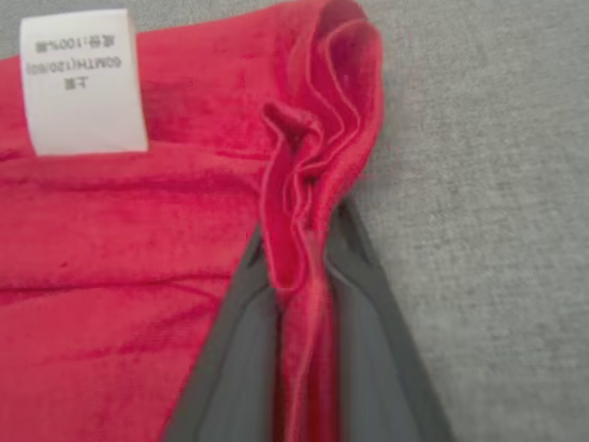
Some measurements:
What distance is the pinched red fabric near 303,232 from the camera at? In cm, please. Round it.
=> 8 cm
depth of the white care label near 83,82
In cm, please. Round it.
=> 10 cm
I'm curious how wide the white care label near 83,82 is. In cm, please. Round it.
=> 3 cm
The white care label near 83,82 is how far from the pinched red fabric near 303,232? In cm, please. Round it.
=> 6 cm
